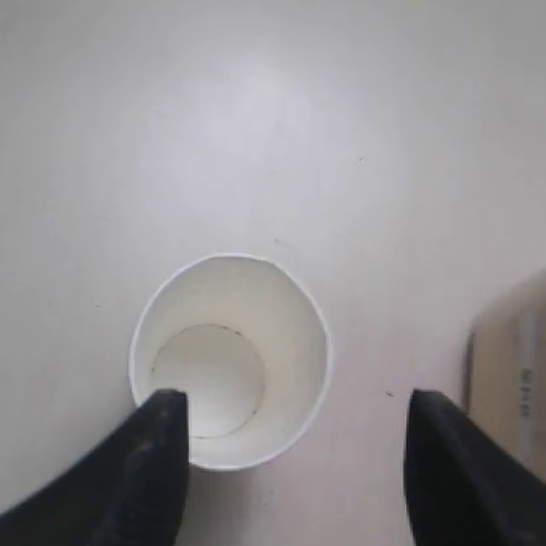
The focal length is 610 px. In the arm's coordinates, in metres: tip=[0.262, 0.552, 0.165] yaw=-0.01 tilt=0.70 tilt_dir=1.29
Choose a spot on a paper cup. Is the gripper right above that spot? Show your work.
Paper cup: pixel (230, 332)
Spot straight below the gripper: (231, 447)
Gap right in the image ≈ 0.004 m
Gap up in the image ≈ 0.055 m
Image right, in the arm's axes = (cos(yaw), sin(yaw)) = (cos(-0.01), sin(-0.01)) = (1.000, -0.010)
Image up, in the arm's axes = (-sin(yaw), cos(yaw)) = (0.010, 1.000)
Move = gap right × image right + gap up × image up = 0.004 × (1.000, -0.010) + 0.055 × (0.010, 1.000) = (0.005, 0.055) m
Target = tip + move = (0.262, 0.552) + (0.005, 0.055) = (0.267, 0.607) m
Distance to move = √(0.005² + 0.055²) = 0.055 m
Lined up (within 0.02 m)? 0.055 ≥ 0.02, so no
